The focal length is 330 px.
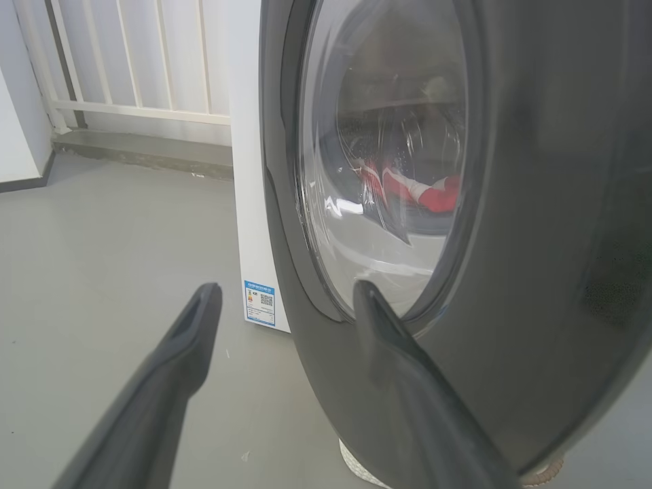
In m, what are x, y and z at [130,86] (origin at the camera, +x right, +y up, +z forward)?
(-0.820, 0.668, 1.328)

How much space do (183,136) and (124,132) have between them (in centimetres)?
32.1

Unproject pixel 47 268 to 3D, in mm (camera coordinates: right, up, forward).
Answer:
(-775, -65, 829)

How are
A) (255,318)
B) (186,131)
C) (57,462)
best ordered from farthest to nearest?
(186,131), (255,318), (57,462)

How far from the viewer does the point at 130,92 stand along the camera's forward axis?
134.3 cm

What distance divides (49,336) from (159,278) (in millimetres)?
277

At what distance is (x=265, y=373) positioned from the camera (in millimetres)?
637

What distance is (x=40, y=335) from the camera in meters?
0.636

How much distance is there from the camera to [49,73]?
1.318m

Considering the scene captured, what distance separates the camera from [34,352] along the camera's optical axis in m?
0.600

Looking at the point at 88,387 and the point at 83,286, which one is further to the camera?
the point at 83,286

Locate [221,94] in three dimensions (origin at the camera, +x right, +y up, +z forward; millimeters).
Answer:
(-402, 576, 1263)

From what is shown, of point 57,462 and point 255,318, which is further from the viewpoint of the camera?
point 255,318

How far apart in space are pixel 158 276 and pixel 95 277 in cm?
17.0

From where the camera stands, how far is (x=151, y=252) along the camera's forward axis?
3.056ft

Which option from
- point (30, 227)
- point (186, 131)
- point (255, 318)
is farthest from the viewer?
point (186, 131)

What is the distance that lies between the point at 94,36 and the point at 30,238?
2.809ft

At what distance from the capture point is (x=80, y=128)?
1.510 meters

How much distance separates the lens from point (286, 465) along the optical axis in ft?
1.622

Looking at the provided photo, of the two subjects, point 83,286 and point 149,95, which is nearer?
point 83,286

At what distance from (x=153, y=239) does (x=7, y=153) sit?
2.532 ft

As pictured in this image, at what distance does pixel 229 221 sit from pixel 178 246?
0.207m

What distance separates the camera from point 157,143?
1.435 metres
